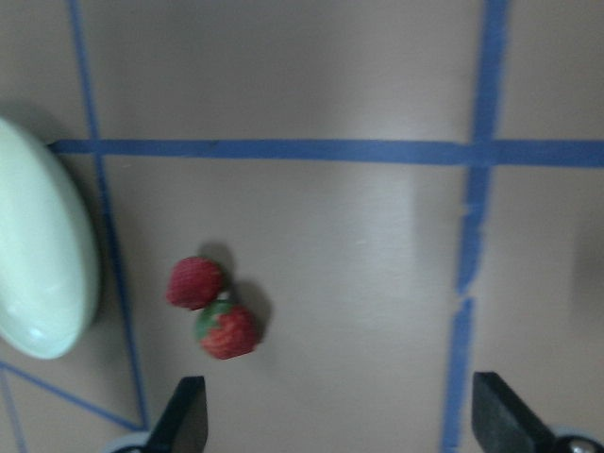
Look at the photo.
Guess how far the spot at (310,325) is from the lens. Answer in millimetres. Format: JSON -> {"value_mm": 243}
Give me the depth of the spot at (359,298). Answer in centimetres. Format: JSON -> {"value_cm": 22.2}
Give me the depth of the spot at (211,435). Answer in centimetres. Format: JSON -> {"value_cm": 32.1}
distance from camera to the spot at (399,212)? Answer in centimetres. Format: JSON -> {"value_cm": 19.8}
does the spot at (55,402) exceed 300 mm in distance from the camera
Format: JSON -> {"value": true}
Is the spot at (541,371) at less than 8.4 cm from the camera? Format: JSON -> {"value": false}
